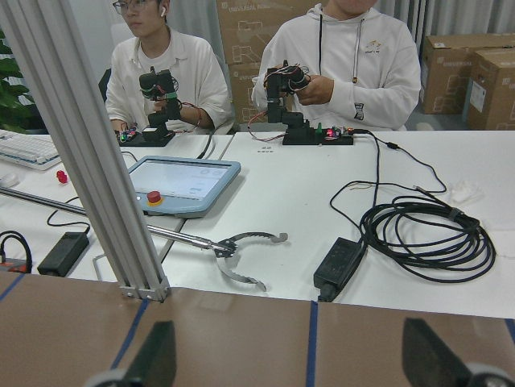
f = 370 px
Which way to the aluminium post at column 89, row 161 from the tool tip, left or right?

left

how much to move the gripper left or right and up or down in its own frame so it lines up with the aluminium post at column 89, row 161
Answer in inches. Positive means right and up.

[-7.9, 2.8]

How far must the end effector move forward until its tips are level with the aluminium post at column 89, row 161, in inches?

10.2

